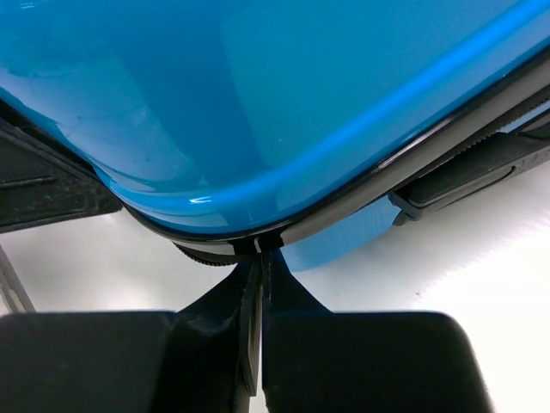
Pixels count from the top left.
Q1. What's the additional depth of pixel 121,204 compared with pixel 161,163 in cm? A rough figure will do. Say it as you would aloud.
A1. Twelve centimetres

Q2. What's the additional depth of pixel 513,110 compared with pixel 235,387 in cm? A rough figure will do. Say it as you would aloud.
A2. Four centimetres

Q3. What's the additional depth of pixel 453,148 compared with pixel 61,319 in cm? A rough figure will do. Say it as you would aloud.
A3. Six centimetres

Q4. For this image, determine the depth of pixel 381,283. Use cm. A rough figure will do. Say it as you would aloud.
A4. Twenty-one centimetres

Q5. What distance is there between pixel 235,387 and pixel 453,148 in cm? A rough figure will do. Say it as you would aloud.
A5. Nine centimetres

